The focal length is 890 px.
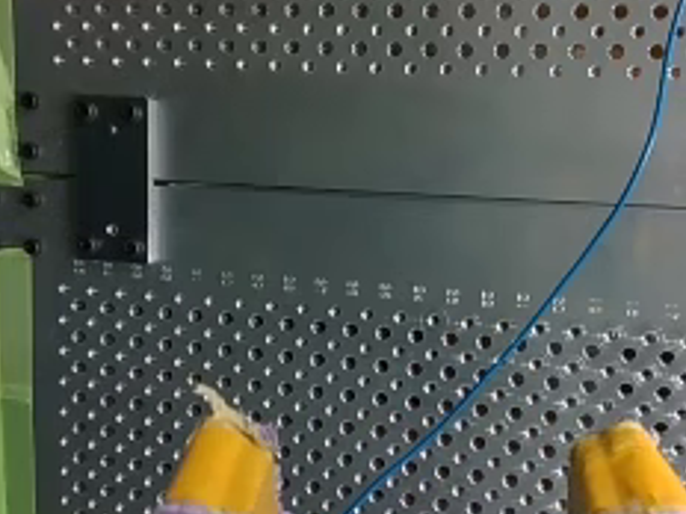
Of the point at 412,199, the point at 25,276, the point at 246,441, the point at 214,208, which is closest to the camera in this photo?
the point at 246,441

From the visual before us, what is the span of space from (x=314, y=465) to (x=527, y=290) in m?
0.169

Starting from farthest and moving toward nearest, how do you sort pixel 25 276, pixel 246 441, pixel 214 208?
pixel 25 276, pixel 214 208, pixel 246 441

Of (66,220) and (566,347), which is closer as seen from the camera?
(566,347)

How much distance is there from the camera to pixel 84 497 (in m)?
0.589

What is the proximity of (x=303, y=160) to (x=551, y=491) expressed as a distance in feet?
0.781

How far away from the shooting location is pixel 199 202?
1.789 ft

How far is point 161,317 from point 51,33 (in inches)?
7.19

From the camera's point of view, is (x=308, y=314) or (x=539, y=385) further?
(x=308, y=314)

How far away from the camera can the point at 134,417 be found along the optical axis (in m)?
0.572

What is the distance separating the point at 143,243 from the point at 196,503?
1.492ft

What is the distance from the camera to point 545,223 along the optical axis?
0.482 meters

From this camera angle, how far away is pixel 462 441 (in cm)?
50.7

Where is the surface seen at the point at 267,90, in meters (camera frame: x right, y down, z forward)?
(-0.043, -0.096, 0.526)

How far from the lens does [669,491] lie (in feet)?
0.364

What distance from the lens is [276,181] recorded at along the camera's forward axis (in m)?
0.529

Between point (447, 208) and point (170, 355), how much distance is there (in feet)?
0.651

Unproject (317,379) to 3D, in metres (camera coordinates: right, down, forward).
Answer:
(-0.015, 0.073, 0.531)

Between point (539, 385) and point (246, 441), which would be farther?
point (539, 385)

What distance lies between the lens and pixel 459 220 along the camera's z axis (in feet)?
1.629

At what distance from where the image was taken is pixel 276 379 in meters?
0.540

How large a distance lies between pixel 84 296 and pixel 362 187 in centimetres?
19.6

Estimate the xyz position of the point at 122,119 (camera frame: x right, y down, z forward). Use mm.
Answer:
(-130, -81, 551)
